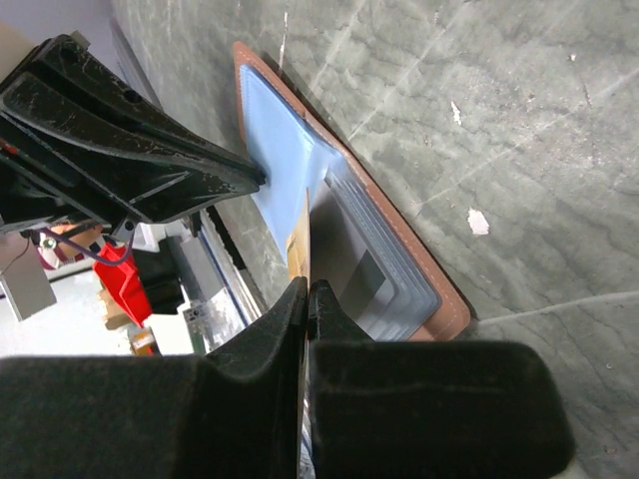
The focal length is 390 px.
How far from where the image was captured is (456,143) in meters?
0.106

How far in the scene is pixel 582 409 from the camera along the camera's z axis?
0.322 feet

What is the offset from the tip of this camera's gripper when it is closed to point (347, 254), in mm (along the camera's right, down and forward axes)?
(11, -10, 1)

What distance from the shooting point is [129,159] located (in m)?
0.218

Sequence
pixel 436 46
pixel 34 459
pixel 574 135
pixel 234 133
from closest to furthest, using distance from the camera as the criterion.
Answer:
pixel 34 459, pixel 574 135, pixel 436 46, pixel 234 133

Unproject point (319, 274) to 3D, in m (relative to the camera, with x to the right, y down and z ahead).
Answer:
(-0.004, 0.017, 0.176)

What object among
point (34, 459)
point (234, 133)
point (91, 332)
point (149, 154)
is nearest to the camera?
point (34, 459)

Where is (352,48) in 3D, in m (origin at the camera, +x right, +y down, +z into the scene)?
(0.009, -0.063, 0.131)

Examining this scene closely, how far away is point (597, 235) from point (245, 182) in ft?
0.549

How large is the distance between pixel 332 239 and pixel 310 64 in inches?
2.79

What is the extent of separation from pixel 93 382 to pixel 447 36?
0.338 feet

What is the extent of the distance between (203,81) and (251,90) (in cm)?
12.9

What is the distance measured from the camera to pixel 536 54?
0.265 ft

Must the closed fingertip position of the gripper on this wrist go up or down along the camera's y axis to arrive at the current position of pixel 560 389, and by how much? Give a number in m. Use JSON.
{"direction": "down", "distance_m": 0.023}

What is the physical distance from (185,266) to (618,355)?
2.742 ft

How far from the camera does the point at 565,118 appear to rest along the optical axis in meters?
0.080

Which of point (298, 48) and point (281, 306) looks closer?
point (281, 306)

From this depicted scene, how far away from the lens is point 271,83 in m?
0.170

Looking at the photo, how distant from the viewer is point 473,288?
0.118 meters

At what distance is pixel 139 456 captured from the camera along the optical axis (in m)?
0.029

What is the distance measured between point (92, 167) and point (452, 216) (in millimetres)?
192

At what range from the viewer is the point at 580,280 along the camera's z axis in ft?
0.289

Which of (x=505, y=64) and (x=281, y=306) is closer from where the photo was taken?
(x=505, y=64)

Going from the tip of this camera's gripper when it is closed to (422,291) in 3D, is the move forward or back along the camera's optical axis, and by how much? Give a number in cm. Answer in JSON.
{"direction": "back", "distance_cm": 2.6}

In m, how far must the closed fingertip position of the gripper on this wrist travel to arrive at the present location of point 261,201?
0.098

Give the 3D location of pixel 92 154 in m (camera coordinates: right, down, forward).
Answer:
(-0.126, -0.044, 0.208)

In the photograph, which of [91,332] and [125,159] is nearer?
[125,159]
